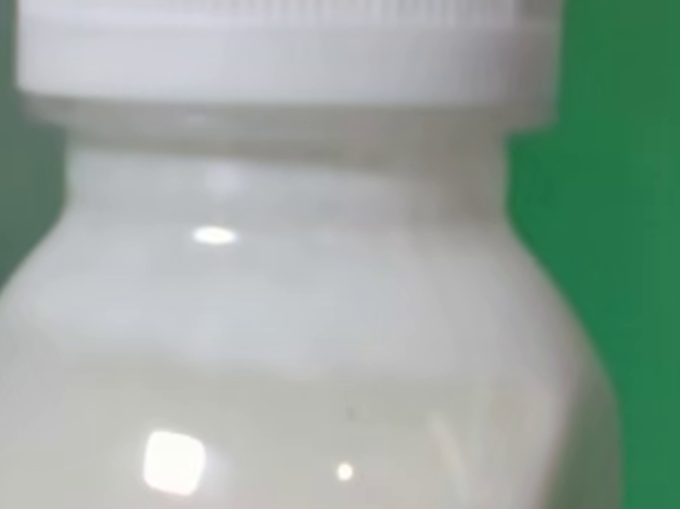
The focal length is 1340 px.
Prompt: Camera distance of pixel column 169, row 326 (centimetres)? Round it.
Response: Roughly 9cm.

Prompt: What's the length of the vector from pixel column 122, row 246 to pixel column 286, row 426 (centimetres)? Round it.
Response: Roughly 2cm.

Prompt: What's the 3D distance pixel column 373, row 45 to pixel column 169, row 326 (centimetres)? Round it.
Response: Roughly 2cm.

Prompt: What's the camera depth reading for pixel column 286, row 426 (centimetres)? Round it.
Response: Roughly 8cm.

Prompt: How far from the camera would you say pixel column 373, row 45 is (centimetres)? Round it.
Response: Roughly 9cm.

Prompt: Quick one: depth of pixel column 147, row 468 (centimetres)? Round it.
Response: Roughly 8cm.

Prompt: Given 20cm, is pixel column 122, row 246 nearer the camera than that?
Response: Yes.

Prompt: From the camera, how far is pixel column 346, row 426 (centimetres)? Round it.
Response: Roughly 9cm.

